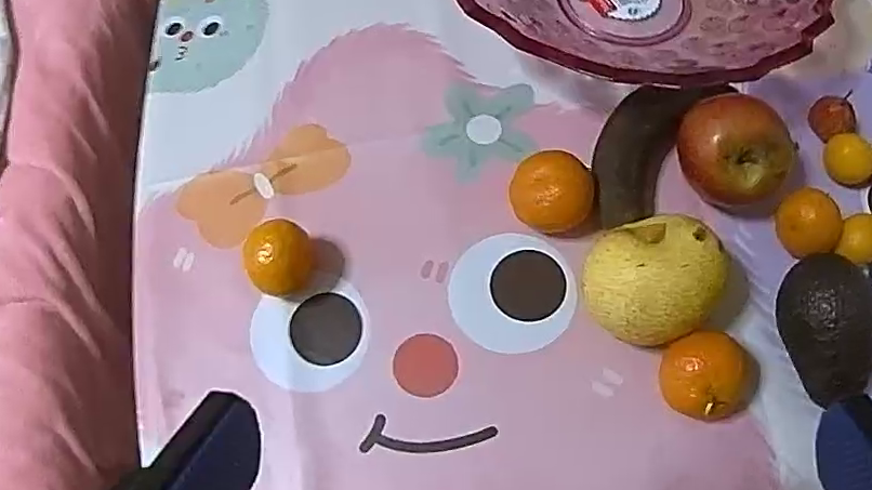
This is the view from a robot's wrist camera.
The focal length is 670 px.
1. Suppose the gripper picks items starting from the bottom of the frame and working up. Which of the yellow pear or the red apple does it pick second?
The red apple
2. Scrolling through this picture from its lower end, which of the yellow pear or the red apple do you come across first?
The yellow pear
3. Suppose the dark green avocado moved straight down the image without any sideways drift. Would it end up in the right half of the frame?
Yes
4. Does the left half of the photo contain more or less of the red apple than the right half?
Less
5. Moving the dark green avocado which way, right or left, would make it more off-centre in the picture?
Right
